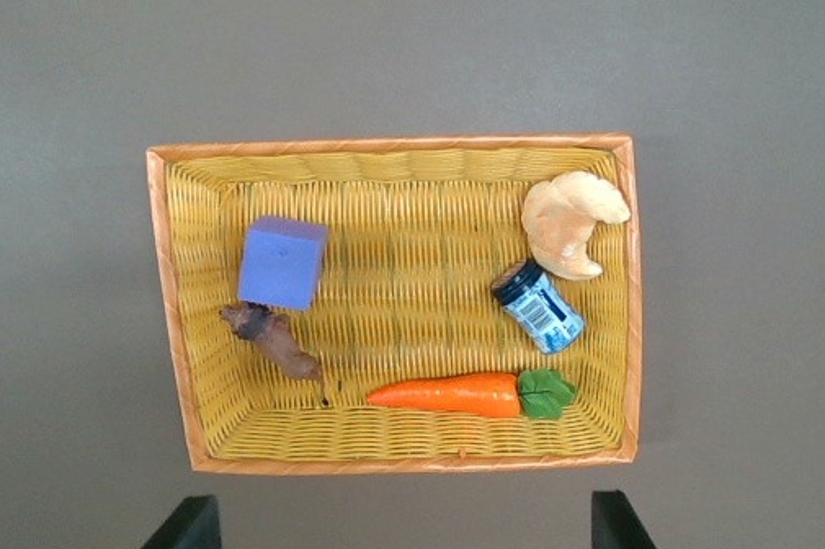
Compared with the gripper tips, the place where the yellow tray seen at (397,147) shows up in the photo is higher.
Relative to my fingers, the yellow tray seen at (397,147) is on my left.
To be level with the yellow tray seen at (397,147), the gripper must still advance 14.1 in.
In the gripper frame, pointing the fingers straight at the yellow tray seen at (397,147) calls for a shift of 1.1 in to the left and 4.7 in up.
